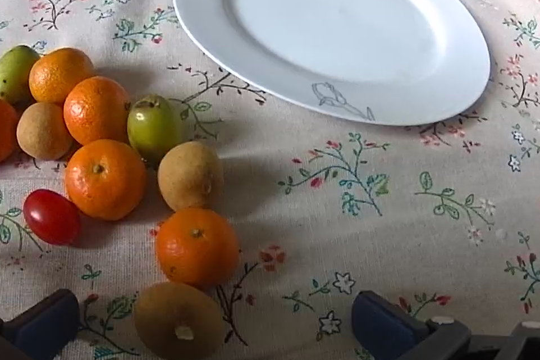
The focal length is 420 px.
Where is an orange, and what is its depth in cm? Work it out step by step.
Position in the image: (103, 175)
Opposite edges: (77, 150), (135, 208)
Apparent span = sqrt((135 - 77)**2 + (208 - 150)**2) = 82 px
Physical span ~ 3.2 cm
Depth = focal length * physical span / apparent span = 420 * 3.2 / 82 = 16.4 cm
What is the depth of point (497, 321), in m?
0.144
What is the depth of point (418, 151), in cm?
18.7
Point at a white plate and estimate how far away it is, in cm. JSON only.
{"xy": [325, 20], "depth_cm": 23.3}
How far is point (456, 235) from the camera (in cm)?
16.6
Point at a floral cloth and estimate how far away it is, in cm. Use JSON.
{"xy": [512, 210], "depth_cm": 17.2}
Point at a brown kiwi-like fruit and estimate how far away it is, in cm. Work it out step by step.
Position in the image: (178, 322)
Opposite edges: (133, 322), (224, 322)
Apparent span = 224 - 133 = 91 px
Physical span ~ 2.9 cm
Depth = focal length * physical span / apparent span = 420 * 2.9 / 91 = 13.4 cm
